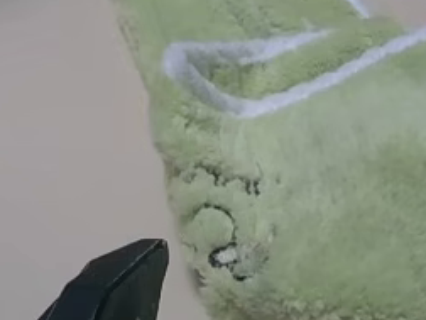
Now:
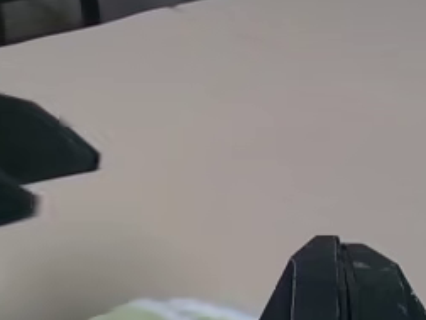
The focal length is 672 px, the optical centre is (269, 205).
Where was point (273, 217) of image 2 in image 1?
out of view
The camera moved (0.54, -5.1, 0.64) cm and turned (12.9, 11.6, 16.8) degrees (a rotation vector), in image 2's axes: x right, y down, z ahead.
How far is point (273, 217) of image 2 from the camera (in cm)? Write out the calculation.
In image 1: out of view, so can't triangulate
Depth ≈ 38.6 cm
